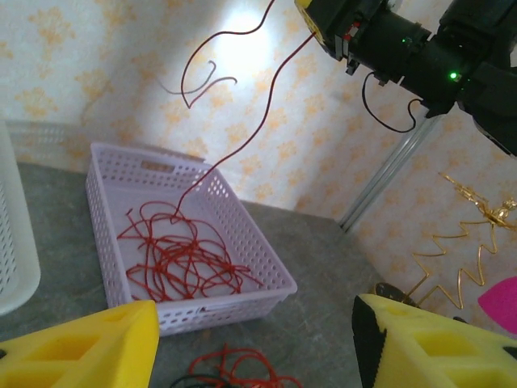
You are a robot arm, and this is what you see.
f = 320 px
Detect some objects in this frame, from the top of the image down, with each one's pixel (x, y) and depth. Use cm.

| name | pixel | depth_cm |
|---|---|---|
| white plastic basket | [119, 179] | 58.6 |
| gold wire decoration | [498, 217] | 58.4 |

